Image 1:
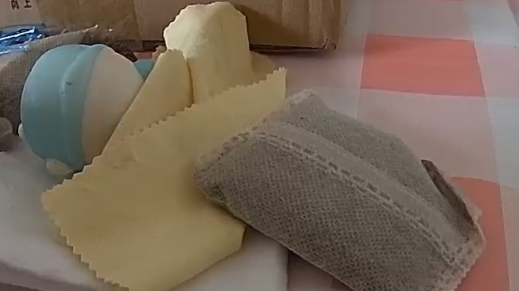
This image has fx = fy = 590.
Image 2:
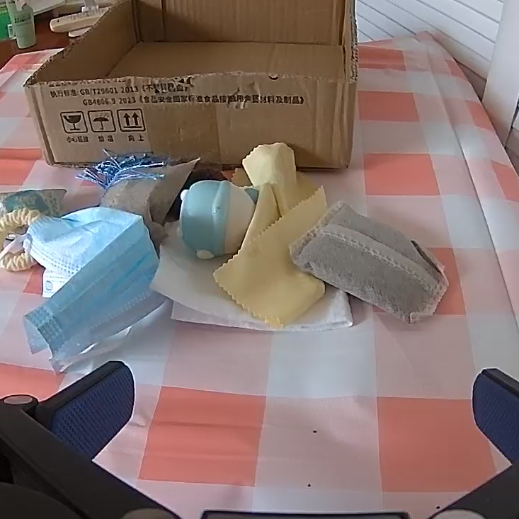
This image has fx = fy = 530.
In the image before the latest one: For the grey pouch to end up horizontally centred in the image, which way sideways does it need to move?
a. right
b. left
b. left
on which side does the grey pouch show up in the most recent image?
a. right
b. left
a. right
